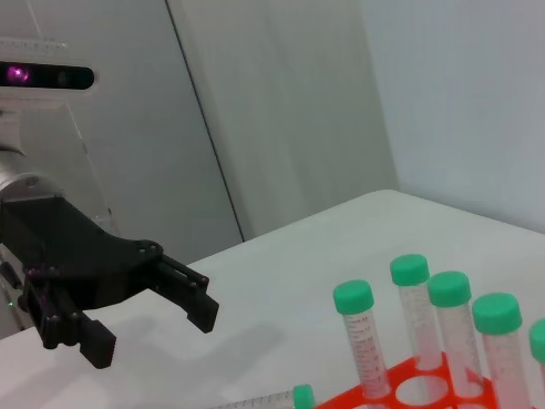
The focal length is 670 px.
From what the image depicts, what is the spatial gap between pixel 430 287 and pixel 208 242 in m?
1.34

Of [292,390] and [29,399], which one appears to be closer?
[292,390]

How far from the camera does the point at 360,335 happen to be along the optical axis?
347mm

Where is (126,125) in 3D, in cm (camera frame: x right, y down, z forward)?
(-32.4, -17.6, 152.3)

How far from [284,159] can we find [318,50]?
0.31 m

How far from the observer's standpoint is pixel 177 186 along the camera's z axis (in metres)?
1.59

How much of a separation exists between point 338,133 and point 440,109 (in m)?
0.31

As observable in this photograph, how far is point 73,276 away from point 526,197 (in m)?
0.42

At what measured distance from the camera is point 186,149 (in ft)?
5.19

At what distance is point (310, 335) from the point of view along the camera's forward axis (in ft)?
1.88

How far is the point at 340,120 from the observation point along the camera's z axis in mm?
985

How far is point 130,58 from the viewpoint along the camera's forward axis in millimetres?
1506

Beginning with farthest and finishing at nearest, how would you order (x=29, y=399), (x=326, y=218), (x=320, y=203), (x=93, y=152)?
(x=93, y=152) → (x=320, y=203) → (x=326, y=218) → (x=29, y=399)

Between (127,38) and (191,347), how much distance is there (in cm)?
104.3

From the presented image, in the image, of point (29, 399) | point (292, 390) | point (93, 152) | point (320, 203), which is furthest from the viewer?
point (93, 152)

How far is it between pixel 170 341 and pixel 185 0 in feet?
3.24

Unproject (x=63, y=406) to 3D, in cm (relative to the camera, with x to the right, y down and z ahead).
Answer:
(-17.6, 17.1, 58.6)

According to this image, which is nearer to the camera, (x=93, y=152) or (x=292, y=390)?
(x=292, y=390)

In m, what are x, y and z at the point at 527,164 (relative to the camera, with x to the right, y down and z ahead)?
(0.235, -0.037, 0.608)

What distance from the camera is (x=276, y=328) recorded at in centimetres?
60.2

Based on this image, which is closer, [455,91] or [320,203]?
[455,91]

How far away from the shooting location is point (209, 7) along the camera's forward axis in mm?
1327

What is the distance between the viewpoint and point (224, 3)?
1254mm
